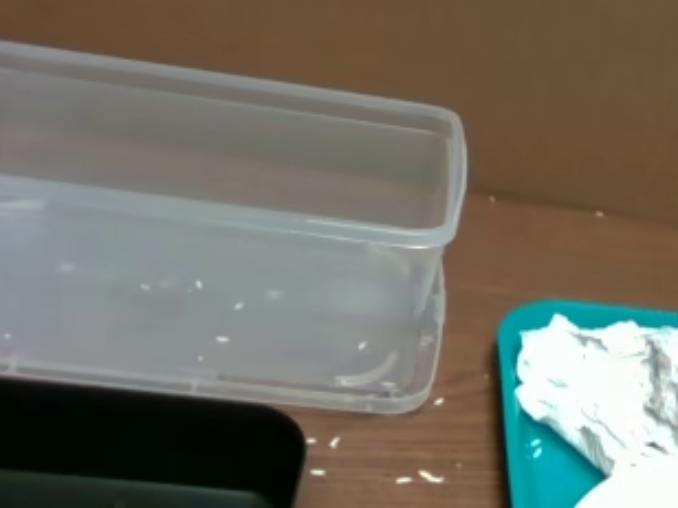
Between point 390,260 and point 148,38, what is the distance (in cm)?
37.3

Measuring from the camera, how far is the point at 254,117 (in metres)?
0.465

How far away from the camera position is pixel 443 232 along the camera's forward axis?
30.5cm

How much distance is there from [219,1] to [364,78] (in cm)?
12.0

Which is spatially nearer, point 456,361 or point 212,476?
point 212,476

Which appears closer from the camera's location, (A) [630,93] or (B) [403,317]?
(B) [403,317]

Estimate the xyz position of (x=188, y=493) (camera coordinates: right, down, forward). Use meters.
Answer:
(-0.061, 0.100, 0.311)

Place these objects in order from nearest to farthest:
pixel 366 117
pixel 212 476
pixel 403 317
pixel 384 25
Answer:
pixel 212 476 → pixel 403 317 → pixel 366 117 → pixel 384 25

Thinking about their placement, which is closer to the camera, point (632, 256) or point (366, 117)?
point (366, 117)

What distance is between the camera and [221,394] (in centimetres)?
36.7

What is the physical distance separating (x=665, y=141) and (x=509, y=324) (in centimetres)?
26.2

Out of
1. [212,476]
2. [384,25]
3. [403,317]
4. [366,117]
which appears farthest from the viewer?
[384,25]

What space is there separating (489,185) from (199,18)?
0.858ft

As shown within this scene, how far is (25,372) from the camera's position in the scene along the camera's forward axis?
1.222 ft

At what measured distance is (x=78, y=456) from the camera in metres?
0.318

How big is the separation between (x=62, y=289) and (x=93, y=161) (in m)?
0.154

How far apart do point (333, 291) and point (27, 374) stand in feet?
0.502

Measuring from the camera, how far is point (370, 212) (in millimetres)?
482

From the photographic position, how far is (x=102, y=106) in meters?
0.480

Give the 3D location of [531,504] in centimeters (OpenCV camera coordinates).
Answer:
(8.5, 11.1, 30.3)

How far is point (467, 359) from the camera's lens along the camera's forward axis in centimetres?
40.2

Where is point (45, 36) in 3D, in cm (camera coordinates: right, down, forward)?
(-22.2, -16.8, 61.8)

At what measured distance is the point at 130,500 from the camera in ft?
1.014
